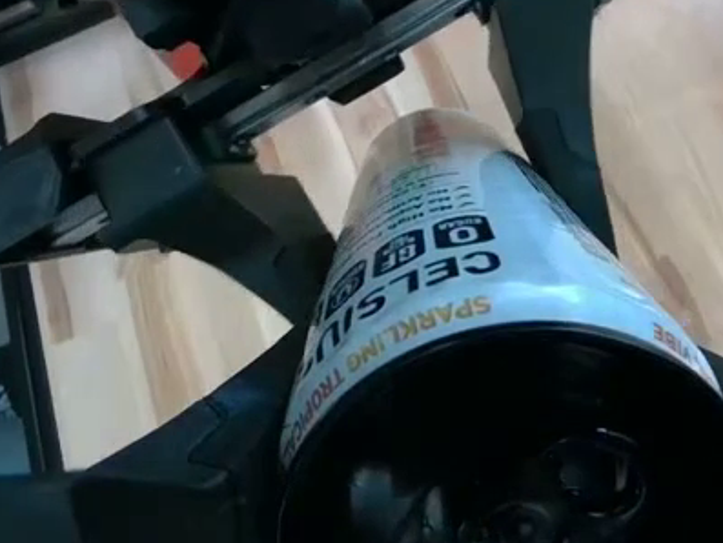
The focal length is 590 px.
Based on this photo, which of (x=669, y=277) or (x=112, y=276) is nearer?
(x=669, y=277)

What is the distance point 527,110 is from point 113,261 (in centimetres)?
35.9

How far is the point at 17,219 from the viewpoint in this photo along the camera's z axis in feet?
0.431

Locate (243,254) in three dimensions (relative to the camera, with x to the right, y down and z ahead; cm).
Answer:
(-2.6, -0.4, 13.7)

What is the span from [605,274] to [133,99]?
0.447 meters

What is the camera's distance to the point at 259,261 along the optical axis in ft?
0.453

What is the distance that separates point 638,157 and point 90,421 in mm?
374

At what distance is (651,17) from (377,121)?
19.6 cm

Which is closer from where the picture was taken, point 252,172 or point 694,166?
point 252,172

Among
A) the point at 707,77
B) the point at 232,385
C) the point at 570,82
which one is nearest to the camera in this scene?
the point at 232,385

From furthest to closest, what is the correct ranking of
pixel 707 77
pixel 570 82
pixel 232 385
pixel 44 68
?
pixel 44 68
pixel 707 77
pixel 570 82
pixel 232 385

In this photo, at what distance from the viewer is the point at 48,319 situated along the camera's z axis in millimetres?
417

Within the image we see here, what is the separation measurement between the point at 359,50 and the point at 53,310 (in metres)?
0.357

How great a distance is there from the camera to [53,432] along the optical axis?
1.288 feet

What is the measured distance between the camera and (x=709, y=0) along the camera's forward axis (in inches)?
14.08

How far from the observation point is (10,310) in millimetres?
425

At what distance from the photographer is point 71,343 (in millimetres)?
408

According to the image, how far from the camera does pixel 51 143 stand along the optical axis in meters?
0.129

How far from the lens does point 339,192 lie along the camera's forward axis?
39.0 centimetres

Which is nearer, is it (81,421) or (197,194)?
(197,194)

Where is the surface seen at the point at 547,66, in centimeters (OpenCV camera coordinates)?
(3.8, -4.2, 11.6)

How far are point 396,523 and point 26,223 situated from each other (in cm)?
10.3

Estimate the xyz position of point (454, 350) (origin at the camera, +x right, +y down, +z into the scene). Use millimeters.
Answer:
(10, 8, 61)
